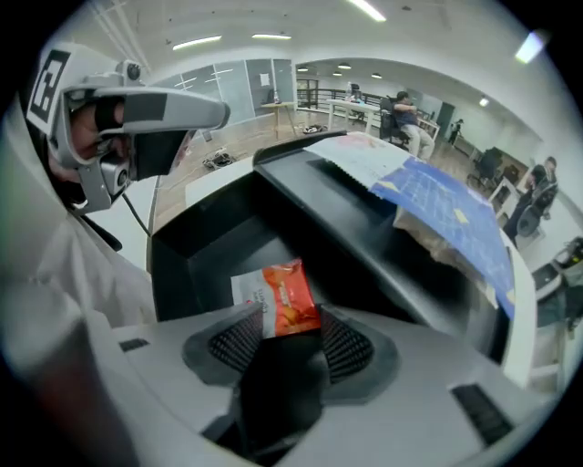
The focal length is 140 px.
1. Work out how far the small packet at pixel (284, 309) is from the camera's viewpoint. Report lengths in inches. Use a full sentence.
The small packet at pixel (284, 309) appears at a camera distance of 4.4 in.
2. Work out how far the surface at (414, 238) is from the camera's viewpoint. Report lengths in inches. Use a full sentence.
The surface at (414, 238) appears at a camera distance of 2.6 in.
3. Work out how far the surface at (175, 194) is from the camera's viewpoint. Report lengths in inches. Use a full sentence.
The surface at (175, 194) appears at a camera distance of 63.9 in.
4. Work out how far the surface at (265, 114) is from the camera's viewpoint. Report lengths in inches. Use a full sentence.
The surface at (265, 114) appears at a camera distance of 156.1 in.
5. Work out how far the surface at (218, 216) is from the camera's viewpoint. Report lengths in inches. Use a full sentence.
The surface at (218, 216) appears at a camera distance of 5.3 in.
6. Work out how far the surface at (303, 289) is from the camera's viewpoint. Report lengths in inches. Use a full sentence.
The surface at (303, 289) appears at a camera distance of 4.6 in.
